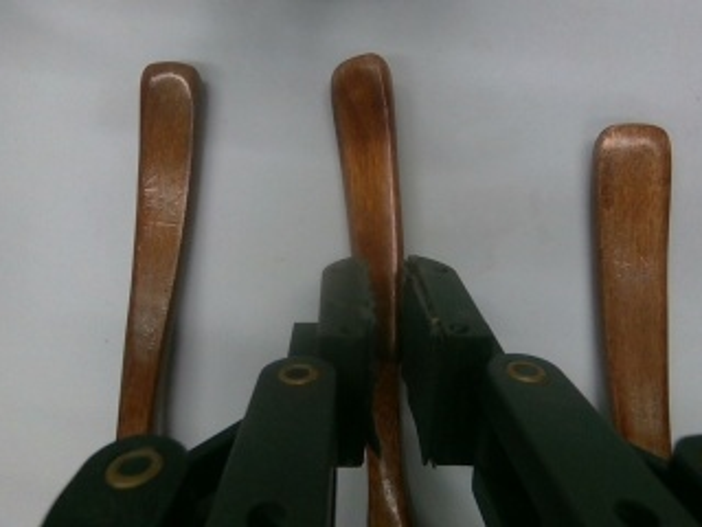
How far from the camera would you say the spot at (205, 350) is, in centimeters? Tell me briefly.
In camera coordinates, the spot at (205, 350) has a depth of 12.2 cm.
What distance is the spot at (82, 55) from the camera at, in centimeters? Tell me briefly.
The depth of the spot at (82, 55) is 13.0 cm.
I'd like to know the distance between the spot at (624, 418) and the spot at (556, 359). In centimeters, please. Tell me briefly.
As the crow flies, the spot at (624, 418) to the spot at (556, 359) is 1.9 cm.
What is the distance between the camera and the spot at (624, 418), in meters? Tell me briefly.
The z-distance from the camera to the spot at (624, 418) is 0.107 m.
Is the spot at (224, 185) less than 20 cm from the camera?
Yes.
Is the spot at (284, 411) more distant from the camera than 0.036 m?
Yes.
